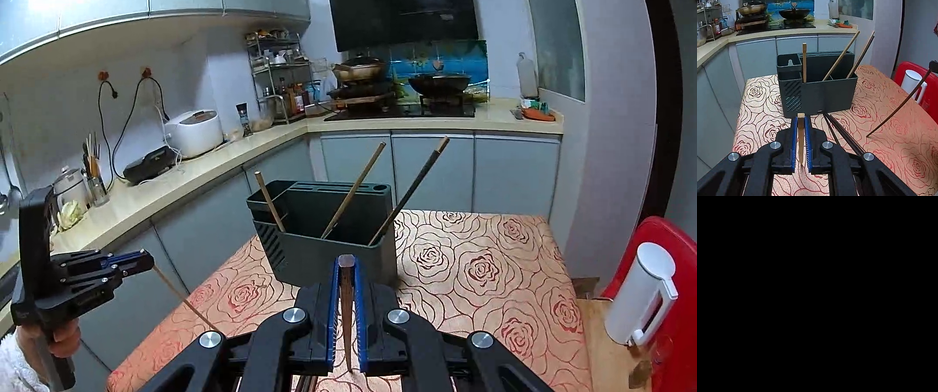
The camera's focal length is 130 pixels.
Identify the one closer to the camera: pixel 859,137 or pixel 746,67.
pixel 859,137

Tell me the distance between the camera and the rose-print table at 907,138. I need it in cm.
31.5 cm

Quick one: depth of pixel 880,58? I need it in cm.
103.0 cm

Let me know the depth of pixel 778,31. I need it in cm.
97.5 cm

